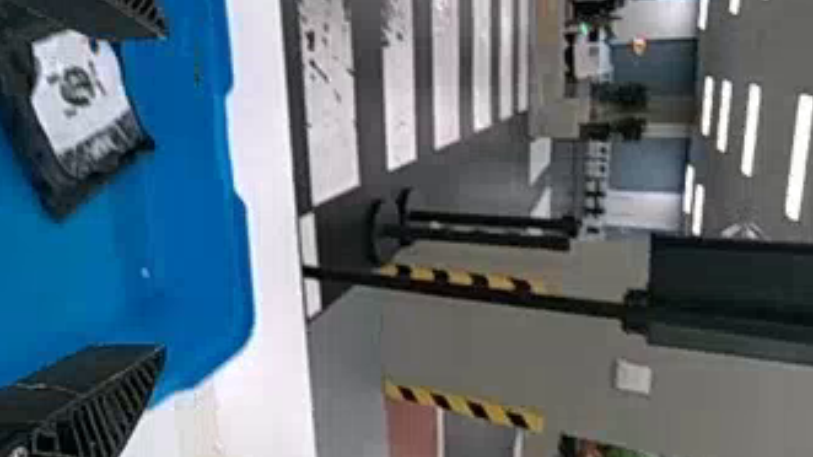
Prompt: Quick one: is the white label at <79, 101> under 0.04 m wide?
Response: No.

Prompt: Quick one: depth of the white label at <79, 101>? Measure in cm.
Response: 30.8 cm.

